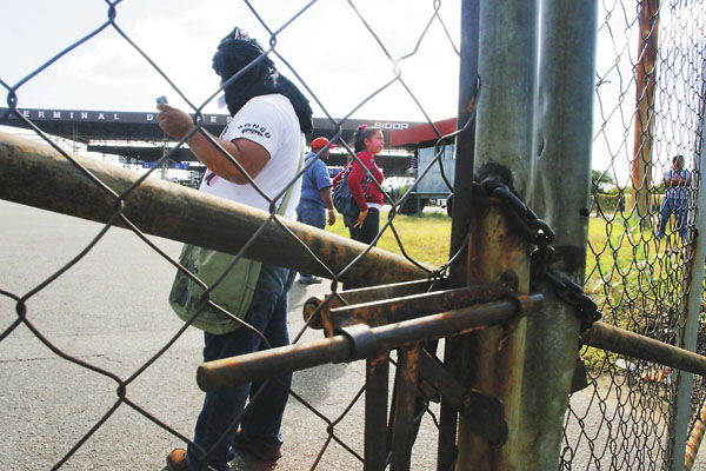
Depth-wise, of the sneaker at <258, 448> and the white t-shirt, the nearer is the white t-shirt.
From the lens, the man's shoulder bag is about 178 centimeters away.
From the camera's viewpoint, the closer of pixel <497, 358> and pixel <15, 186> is pixel <15, 186>.
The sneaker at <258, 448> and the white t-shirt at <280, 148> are 111 centimeters apart.
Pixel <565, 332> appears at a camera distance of 121 centimeters.
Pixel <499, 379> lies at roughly 111 centimeters from the camera.
